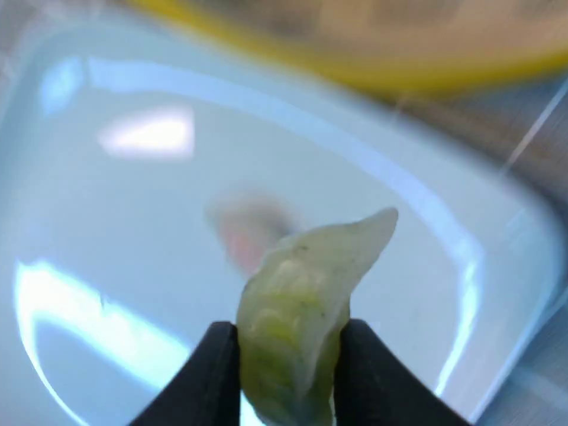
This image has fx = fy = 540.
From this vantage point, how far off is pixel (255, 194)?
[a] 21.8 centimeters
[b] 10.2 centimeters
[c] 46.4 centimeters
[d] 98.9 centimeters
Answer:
[a]
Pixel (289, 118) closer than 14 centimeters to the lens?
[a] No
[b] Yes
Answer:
[a]
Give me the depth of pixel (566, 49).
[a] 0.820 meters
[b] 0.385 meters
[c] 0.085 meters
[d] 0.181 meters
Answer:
[d]
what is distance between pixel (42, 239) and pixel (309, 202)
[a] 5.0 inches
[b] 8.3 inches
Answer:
[a]
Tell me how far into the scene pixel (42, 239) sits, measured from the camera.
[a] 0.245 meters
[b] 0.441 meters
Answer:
[a]
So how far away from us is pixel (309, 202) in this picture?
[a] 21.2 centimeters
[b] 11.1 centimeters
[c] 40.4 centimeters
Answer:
[a]
